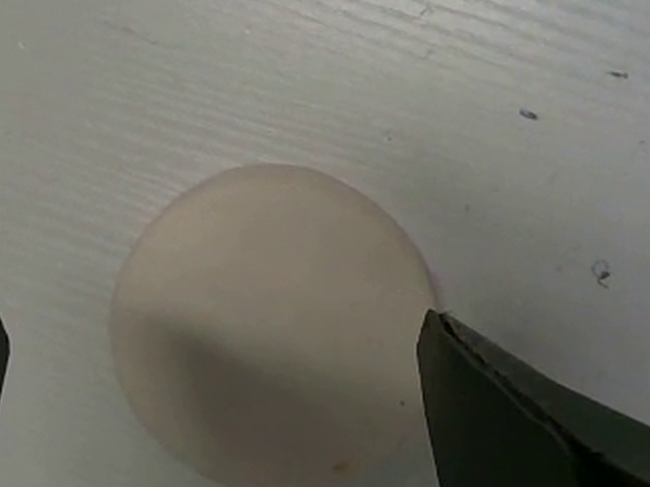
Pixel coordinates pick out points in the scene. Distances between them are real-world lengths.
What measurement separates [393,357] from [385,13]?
0.282ft

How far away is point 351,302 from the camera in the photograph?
20.1cm

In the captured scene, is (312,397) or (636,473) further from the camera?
(312,397)

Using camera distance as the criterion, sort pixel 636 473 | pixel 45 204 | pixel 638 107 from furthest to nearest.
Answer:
pixel 45 204 > pixel 638 107 > pixel 636 473

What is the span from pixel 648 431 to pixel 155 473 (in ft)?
0.550

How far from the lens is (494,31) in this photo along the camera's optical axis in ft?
0.643

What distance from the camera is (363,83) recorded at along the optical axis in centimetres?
20.2

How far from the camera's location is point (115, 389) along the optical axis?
0.228m

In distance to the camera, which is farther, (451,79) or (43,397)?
(43,397)

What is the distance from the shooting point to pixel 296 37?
0.663 ft

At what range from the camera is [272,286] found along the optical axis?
203 millimetres

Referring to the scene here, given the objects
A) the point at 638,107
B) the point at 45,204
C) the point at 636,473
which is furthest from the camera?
the point at 45,204

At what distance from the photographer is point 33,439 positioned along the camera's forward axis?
235mm

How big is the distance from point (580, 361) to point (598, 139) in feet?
0.185

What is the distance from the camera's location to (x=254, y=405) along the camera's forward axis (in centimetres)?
20.9

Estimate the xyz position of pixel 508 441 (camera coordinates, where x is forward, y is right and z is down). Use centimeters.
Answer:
(10.6, 2.4, 2.6)

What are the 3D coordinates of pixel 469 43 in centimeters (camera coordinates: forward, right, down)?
(19.7, 3.5, -4.9)

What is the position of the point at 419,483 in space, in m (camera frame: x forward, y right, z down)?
(0.221, 0.026, 0.066)

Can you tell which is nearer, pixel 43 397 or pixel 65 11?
pixel 65 11

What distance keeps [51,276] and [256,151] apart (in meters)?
0.072

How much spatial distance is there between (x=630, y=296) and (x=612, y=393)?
2.6 centimetres

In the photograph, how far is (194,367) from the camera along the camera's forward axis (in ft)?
0.687

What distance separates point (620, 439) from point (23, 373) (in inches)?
7.38
